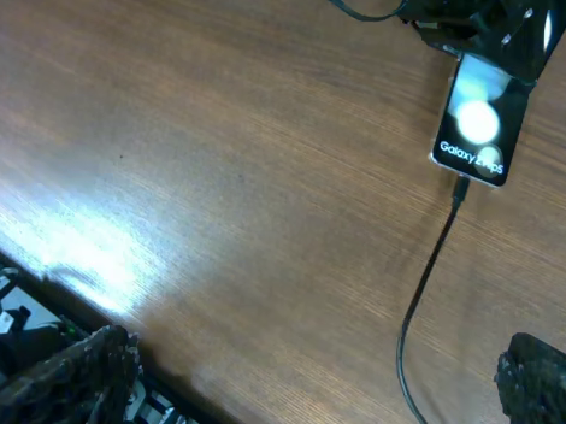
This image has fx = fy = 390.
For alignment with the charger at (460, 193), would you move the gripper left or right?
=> right
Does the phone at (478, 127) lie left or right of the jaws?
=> right
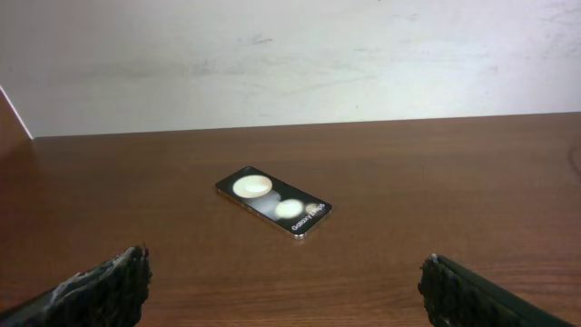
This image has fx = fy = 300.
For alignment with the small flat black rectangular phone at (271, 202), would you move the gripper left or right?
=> left
